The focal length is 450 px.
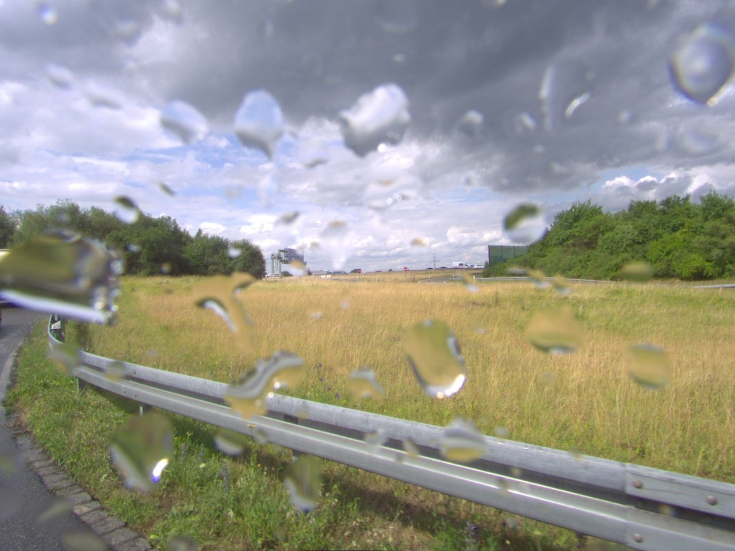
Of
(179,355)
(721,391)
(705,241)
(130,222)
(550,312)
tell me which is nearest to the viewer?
(721,391)

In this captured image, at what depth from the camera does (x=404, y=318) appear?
59.9 ft

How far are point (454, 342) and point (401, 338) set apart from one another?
1740 millimetres

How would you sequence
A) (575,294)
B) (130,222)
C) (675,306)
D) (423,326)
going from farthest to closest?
1. (130,222)
2. (575,294)
3. (675,306)
4. (423,326)

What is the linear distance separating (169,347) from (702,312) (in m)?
23.7

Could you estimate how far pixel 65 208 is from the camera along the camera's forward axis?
64.9 metres

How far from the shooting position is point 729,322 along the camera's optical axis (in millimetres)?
19168

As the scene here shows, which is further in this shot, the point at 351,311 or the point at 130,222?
the point at 130,222

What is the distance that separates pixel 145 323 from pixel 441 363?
416 inches

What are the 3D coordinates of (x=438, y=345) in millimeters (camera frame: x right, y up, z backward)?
(1933, -1859, -12514)

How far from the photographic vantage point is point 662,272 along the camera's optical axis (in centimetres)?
4916

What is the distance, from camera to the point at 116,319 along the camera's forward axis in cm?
1540

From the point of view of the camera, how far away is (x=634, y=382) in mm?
7991

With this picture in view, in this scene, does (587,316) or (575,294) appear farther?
(575,294)

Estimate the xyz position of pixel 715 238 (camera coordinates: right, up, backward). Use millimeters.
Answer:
(33608, 3378, -45734)

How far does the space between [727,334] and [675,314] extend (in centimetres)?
572

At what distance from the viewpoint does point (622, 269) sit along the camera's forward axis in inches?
2050

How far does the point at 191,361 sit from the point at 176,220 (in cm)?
7364

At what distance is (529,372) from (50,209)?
78.3 metres

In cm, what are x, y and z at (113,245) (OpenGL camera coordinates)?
(-3793, 429, -6532)

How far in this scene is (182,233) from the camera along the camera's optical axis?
74211 mm

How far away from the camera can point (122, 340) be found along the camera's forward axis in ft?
36.2

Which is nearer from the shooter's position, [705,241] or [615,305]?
[615,305]
